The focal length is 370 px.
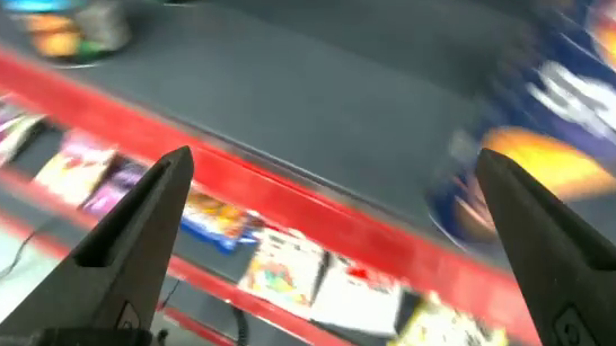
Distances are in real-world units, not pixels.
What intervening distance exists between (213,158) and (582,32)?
20.8cm

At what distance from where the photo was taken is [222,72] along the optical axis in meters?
0.30

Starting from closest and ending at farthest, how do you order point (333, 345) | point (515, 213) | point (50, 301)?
point (50, 301)
point (515, 213)
point (333, 345)

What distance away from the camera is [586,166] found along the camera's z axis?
0.477 feet

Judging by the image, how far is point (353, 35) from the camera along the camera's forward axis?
1.122 ft

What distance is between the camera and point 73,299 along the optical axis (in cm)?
6.8

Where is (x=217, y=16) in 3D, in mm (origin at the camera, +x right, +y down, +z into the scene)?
(-83, -144, 340)

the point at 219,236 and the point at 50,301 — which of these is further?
the point at 219,236

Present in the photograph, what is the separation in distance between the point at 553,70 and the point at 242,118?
0.19 m

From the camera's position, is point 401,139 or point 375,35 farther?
point 375,35

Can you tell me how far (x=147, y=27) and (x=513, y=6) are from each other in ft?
1.21

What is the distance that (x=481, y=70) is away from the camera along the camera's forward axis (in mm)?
330

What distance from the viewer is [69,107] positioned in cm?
28.4

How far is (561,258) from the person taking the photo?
82 millimetres

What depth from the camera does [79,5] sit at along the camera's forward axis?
256mm

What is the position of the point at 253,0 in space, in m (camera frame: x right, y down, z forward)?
(-0.053, -0.167, 0.359)

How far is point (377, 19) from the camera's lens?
360 mm

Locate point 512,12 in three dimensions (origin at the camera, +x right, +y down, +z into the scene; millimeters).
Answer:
(214, -167, 389)

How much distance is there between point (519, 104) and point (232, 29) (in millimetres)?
251

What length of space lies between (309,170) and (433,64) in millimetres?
164

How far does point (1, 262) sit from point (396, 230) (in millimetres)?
1281

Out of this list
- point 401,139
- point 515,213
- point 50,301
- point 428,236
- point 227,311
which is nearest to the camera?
point 50,301
